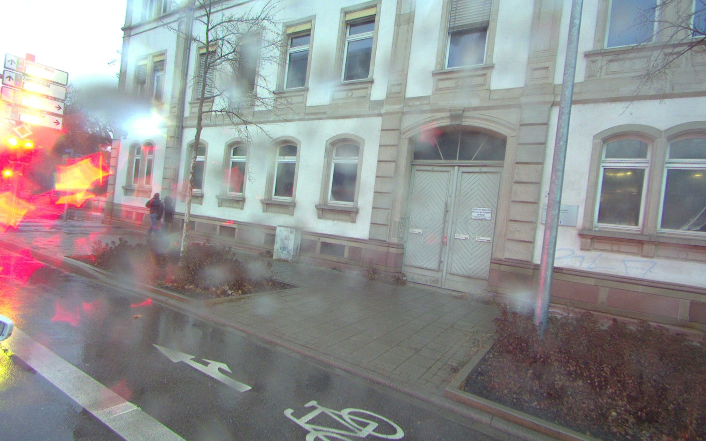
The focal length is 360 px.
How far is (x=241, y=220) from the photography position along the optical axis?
13.1 meters

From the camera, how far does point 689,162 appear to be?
22.8ft

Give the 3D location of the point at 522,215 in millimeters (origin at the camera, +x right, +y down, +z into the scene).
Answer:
(3784, -322, 8167)

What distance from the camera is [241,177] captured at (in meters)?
12.9

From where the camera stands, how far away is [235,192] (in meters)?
13.6

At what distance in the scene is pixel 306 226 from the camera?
11.5 meters

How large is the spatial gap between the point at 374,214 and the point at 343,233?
3.96 feet

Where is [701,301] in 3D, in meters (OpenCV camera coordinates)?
(6.30, 1.24, 6.58)

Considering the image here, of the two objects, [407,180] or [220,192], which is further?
[220,192]

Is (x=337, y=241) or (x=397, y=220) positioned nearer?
(x=397, y=220)

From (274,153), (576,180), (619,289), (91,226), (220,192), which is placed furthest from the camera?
(91,226)

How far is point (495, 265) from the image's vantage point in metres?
8.48

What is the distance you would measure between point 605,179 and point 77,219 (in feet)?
58.7

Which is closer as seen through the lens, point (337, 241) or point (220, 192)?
point (337, 241)

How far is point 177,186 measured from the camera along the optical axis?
1521 cm

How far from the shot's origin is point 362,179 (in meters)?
10.5

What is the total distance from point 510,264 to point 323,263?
17.2 feet

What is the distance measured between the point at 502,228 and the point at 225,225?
9.61 metres

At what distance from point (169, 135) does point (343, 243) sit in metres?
9.73

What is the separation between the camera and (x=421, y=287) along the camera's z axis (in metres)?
9.46

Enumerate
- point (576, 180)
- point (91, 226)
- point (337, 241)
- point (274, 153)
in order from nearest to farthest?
point (576, 180) < point (337, 241) < point (274, 153) < point (91, 226)

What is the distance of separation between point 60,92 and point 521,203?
16.7 m

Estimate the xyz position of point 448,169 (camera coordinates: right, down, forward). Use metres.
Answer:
(2.50, -1.56, 9.67)
